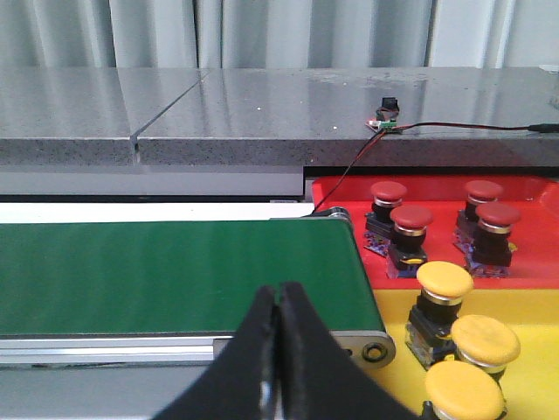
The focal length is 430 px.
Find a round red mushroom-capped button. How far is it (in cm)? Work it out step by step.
Position in the image: (410, 216)
Edges: (390, 217), (432, 217)
Apparent size = 432 − 390 = 42 px
Real size ≈ 3.7 cm
Distance from the camera = focal length × real size / apparent size = 430 × 3.7 / 42 = 37.9 cm
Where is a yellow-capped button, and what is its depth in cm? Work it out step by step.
Position in the image: (460, 389)
Edges: (426, 390), (500, 390)
Apparent size = 500 − 426 = 74 px
Real size ≈ 3.8 cm
Distance from the camera = focal length × real size / apparent size = 430 × 3.8 / 74 = 22.1 cm
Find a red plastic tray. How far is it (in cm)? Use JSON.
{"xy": [534, 269], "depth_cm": 45.2}
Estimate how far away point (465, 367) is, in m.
0.237
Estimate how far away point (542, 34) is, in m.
1.096
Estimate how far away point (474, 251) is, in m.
0.422
